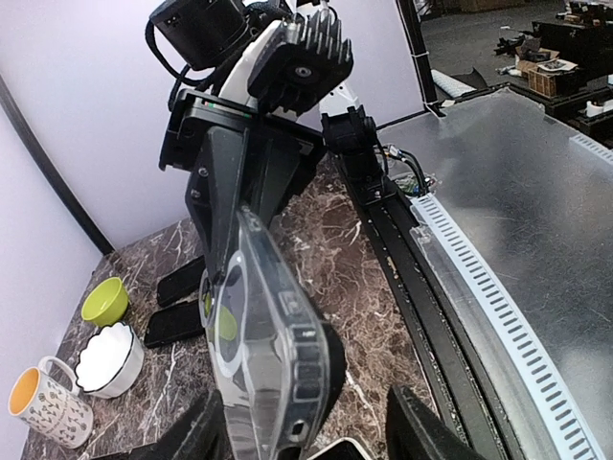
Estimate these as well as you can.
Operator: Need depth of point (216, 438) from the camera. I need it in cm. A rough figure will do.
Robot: Its depth is about 8 centimetres.
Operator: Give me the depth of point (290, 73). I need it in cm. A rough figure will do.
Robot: It's 13 centimetres away.
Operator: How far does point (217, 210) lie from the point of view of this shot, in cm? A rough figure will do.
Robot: I'd estimate 16 centimetres.
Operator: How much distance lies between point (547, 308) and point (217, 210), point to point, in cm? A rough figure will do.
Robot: My estimate is 35 centimetres.
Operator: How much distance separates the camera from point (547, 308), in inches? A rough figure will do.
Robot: Close to 11 inches.
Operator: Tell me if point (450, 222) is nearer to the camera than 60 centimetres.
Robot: yes
